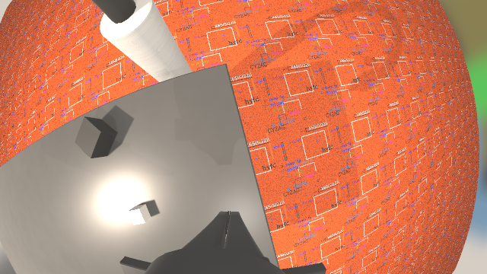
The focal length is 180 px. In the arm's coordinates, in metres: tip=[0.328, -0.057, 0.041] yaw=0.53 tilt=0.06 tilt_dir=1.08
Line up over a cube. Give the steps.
Cube: pixel (139, 214)
Spot straight below the gripper: (229, 190)
Offset right in the image ≈ -0.109 m
Offset up in the image ≈ -0.028 m
Image right, in the arm's axes = (cos(yaw), sin(yaw)) = (cos(0.53), sin(0.53)) = (0.863, 0.506)
Image up, in the arm's axes = (-sin(yaw), cos(yaw)) = (-0.506, 0.863)
Move = offset right * image right + offset up * image up = -0.109 * (0.863, 0.506) + (-0.028) * (-0.506, 0.863) = (-0.080, -0.079) m
Target = tip + move = (0.328, -0.057) + (-0.080, -0.079) = (0.248, -0.136) m
Distance to move = sqrt((-0.080)^2 + (-0.079)^2) = 0.112 m
Lined up before the move (within 0.02 m)? 0.112 >= 0.02, so no
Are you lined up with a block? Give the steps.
Block: pixel (95, 137)
Spot straight below the gripper: (229, 190)
Offset right in the image ≈ -0.153 m
Offset up in the image ≈ 0.063 m
Image right, in the arm's axes = (cos(yaw), sin(yaw)) = (cos(0.53), sin(0.53)) = (0.863, 0.506)
Image up, in the arm's axes = (-sin(yaw), cos(yaw)) = (-0.506, 0.863)
Move = offset right * image right + offset up * image up = -0.153 * (0.863, 0.506) + 0.063 * (-0.506, 0.863) = (-0.164, -0.023) m
Target = tip + move = (0.328, -0.057) + (-0.164, -0.023) = (0.164, -0.080) m
Distance to move = sqrt((-0.164)^2 + (-0.023)^2) = 0.166 m
Lined up (within 0.02 m)? 0.166 >= 0.02, so no
